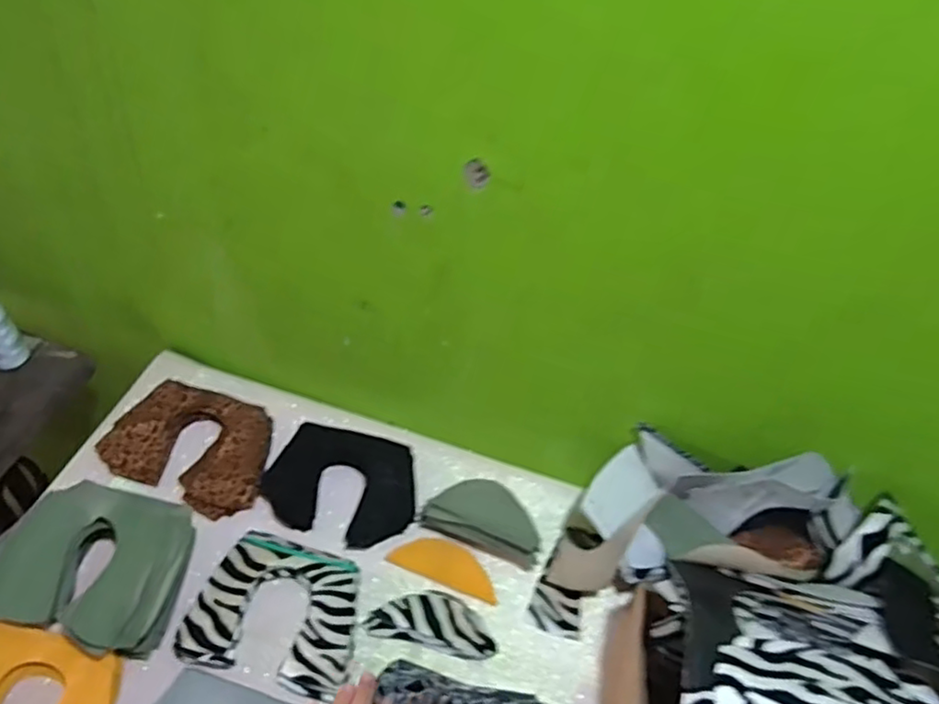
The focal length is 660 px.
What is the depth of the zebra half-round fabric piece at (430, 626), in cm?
63.8
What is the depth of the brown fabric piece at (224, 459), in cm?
73.7
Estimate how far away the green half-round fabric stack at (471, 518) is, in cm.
69.0
